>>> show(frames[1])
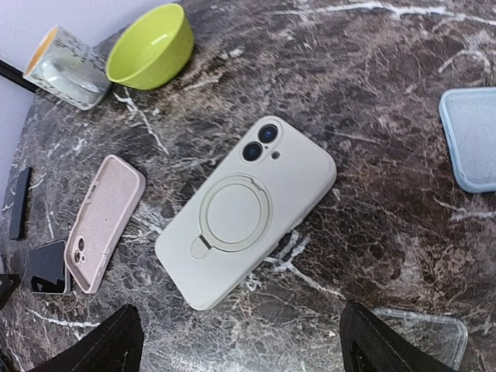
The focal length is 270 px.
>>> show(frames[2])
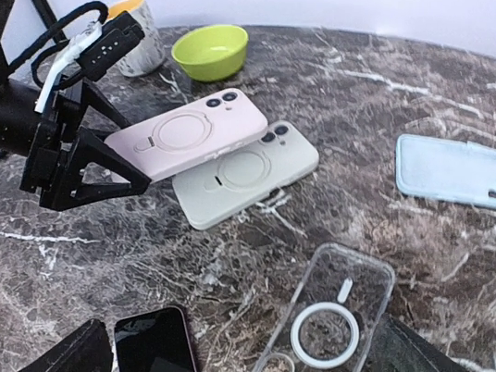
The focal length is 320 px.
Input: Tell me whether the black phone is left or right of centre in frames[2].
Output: left
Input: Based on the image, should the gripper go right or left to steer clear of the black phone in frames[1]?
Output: right
